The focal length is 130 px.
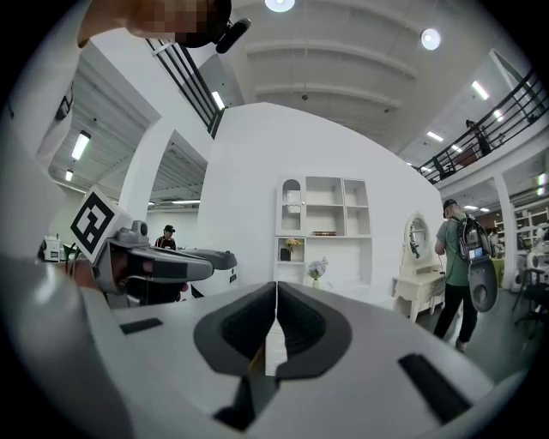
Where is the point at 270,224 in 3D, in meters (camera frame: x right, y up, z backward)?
(-0.075, -0.053, -1.538)

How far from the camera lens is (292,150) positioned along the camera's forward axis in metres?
1.701

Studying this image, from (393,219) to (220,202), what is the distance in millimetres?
2355

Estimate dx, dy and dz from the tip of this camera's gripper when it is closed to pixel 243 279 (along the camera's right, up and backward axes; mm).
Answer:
(-398, -669, -1347)

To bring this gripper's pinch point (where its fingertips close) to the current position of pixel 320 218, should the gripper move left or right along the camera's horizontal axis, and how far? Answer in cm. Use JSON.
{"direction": "right", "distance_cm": 52.5}

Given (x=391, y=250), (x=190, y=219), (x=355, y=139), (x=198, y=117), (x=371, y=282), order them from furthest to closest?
(x=190, y=219)
(x=355, y=139)
(x=198, y=117)
(x=391, y=250)
(x=371, y=282)

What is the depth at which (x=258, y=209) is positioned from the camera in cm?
158.7

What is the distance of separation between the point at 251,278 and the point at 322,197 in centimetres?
130.1

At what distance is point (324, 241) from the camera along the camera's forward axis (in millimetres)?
1455

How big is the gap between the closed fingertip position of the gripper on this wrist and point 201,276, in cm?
10.1

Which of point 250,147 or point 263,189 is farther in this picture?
point 250,147

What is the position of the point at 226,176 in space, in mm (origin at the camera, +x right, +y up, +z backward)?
(-728, 625, -1740)

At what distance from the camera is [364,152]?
5.312ft

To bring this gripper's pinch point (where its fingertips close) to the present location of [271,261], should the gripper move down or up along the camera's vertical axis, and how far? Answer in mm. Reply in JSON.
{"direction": "down", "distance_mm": 434}

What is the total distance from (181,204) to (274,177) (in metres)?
3.985

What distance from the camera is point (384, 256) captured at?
4.421 ft

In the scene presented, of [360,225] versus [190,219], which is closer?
[360,225]

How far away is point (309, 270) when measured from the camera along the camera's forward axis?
1.077 meters

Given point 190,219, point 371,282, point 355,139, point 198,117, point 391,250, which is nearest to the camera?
point 371,282

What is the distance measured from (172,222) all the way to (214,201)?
361.7cm

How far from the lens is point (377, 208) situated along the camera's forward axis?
146.0 centimetres

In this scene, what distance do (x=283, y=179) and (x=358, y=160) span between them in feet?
3.961

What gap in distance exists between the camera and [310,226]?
4.925ft

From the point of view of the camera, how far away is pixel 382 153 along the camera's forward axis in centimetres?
160.0

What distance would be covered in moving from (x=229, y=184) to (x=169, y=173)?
83.93 inches

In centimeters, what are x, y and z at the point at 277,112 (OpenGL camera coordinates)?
(1.0, 187.6, -189.9)

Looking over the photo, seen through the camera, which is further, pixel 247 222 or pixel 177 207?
pixel 177 207
